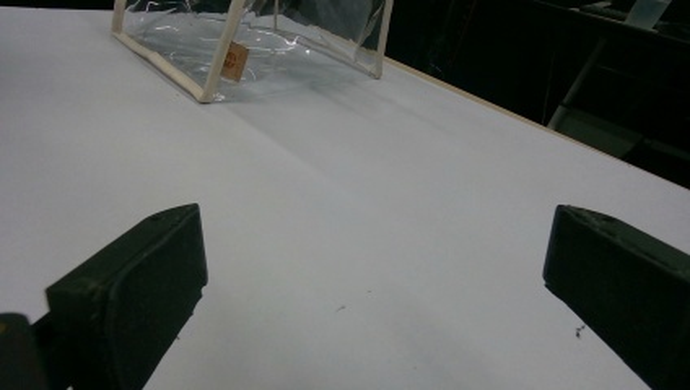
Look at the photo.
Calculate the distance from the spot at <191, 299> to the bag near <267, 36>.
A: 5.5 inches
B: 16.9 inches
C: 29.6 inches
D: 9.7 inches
B
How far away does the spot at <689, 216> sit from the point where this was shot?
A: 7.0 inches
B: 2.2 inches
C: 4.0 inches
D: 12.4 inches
D
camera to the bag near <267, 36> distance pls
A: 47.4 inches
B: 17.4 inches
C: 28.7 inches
B
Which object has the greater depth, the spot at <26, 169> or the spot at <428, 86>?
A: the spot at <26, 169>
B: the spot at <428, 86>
B
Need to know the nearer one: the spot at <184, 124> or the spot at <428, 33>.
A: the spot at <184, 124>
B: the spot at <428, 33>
A
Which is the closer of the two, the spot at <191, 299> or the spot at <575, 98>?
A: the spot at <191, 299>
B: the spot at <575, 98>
A
